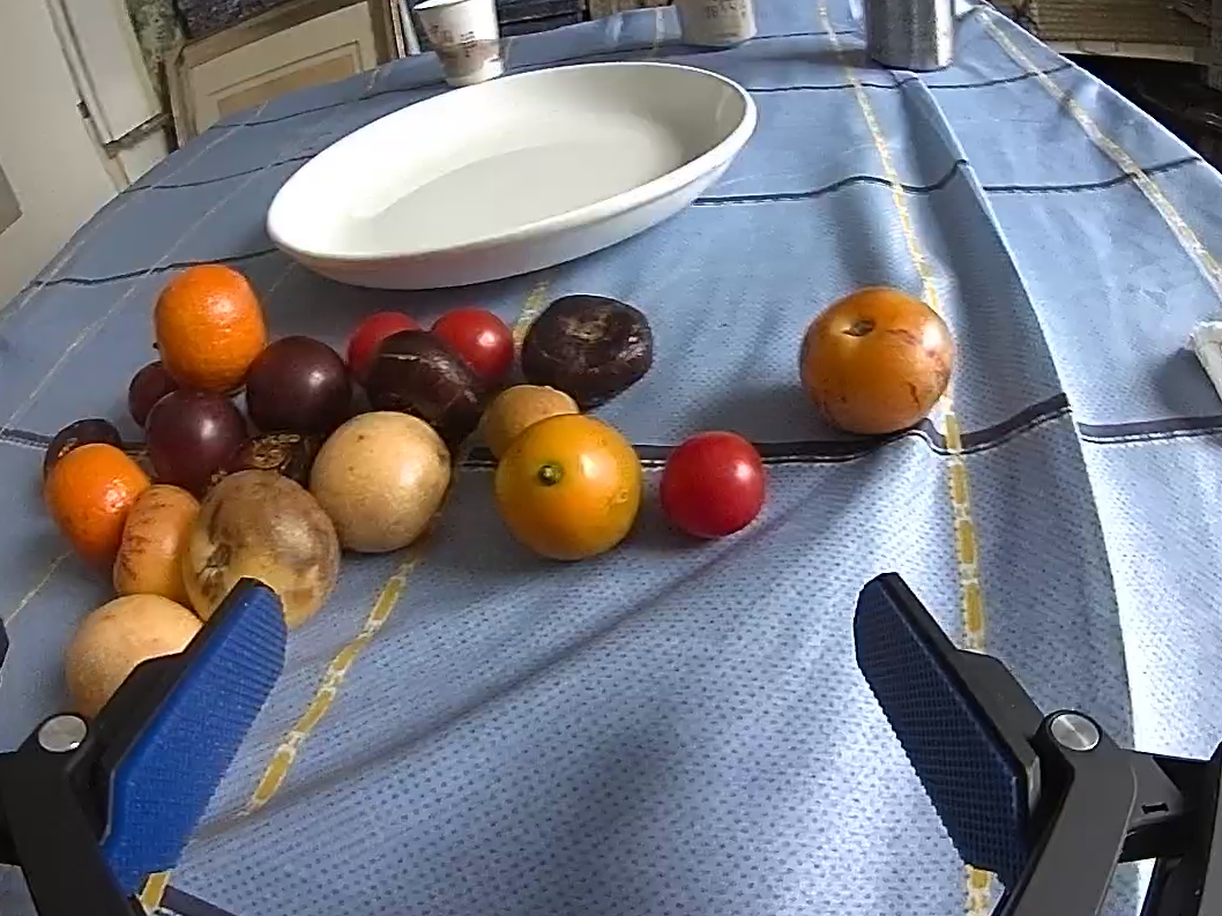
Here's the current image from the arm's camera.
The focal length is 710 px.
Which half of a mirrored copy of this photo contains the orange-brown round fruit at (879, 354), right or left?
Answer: left
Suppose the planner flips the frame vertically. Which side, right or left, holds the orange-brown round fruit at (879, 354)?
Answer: right
